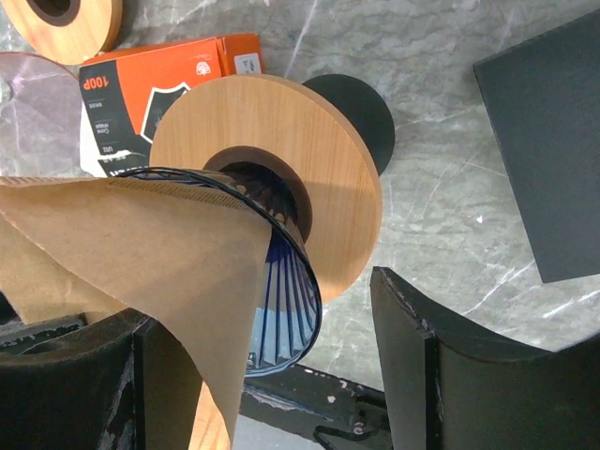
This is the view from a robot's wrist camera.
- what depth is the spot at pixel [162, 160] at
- 204 millimetres
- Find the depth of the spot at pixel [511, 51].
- 230 millimetres
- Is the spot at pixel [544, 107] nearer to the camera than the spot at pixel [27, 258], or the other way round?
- The spot at pixel [27, 258]
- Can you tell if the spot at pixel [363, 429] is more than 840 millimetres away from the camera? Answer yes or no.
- No
